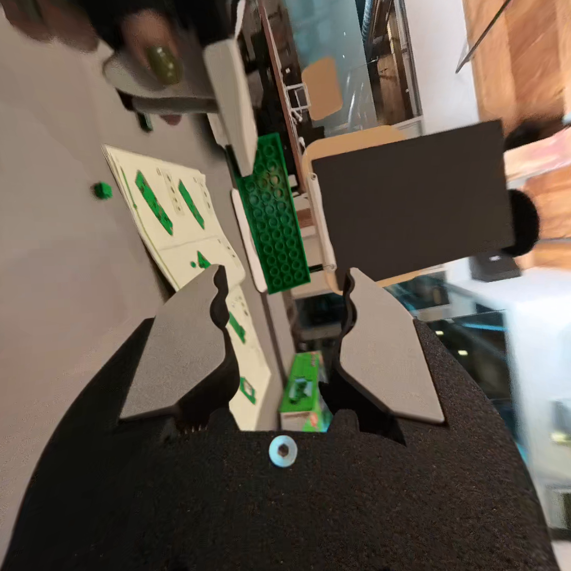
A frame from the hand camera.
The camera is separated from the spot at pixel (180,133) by 1 foot.
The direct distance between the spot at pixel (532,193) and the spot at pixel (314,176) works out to 14 feet.
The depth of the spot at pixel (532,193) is 10 feet.
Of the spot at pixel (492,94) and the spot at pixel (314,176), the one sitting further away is the spot at pixel (492,94).
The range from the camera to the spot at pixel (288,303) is 13 feet.
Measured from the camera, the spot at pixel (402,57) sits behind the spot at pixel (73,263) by 11 feet.
